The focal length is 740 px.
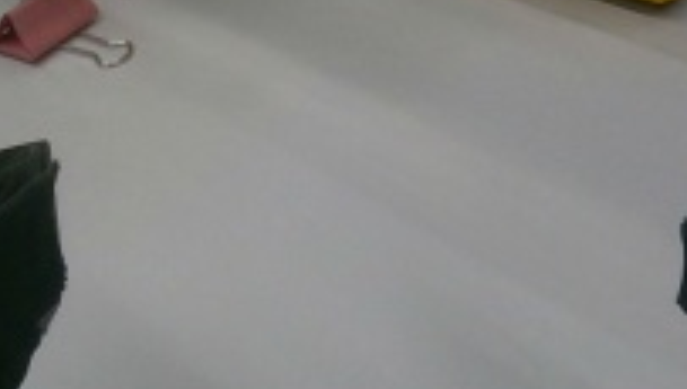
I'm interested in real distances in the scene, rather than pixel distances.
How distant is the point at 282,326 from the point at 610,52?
183mm

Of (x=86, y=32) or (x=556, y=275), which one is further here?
(x=86, y=32)

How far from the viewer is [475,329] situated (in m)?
0.198

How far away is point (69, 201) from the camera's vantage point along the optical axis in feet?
0.736

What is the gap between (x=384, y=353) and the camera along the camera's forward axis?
0.628 feet

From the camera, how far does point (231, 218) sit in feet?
0.731

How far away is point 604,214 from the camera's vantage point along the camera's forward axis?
0.755ft

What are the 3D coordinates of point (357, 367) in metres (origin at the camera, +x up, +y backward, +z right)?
(-0.043, -0.188, 0.003)

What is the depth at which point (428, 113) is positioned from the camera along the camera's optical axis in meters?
0.263

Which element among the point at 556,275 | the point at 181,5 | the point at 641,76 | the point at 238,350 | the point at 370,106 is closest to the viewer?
the point at 238,350

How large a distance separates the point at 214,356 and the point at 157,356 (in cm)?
1.5

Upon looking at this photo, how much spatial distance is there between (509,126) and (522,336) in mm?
88

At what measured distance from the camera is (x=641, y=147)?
0.254 metres

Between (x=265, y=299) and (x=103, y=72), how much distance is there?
0.126 metres

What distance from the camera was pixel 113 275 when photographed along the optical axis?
0.205 meters

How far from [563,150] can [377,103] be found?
0.216 feet

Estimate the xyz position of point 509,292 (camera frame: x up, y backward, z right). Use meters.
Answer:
(-0.027, -0.207, 0.045)

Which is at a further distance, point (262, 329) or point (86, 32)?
point (86, 32)

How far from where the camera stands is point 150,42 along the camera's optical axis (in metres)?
0.290

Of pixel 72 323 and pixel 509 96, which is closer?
pixel 72 323

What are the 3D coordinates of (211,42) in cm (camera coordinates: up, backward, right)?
(6.2, -29.2, -5.4)

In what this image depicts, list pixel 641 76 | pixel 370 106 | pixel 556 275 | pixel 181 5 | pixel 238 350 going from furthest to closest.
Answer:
pixel 181 5 → pixel 641 76 → pixel 370 106 → pixel 556 275 → pixel 238 350

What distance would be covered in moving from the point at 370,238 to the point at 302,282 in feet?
0.084
